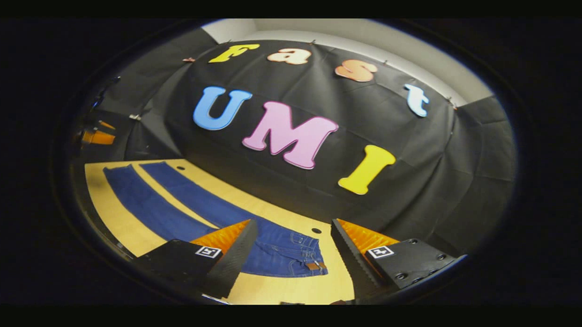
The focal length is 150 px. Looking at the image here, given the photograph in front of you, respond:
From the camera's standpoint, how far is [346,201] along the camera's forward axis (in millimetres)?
685

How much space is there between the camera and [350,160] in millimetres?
635

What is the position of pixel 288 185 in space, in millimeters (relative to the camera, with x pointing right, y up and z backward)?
(-11, -127, -734)

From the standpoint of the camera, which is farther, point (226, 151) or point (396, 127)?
point (226, 151)

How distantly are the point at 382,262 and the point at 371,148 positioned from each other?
640mm

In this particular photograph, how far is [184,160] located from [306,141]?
83.6cm

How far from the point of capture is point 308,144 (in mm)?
652

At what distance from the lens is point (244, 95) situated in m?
0.66

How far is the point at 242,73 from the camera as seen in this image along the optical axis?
63.8 centimetres

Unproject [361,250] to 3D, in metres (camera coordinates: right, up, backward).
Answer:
(0.049, -0.070, -0.081)

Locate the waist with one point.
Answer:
(312, 260)

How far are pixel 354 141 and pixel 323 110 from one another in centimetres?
20.7

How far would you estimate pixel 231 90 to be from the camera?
66.8 centimetres

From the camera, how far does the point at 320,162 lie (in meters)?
0.67

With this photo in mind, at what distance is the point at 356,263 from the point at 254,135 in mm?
701

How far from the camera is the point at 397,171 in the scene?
582 millimetres
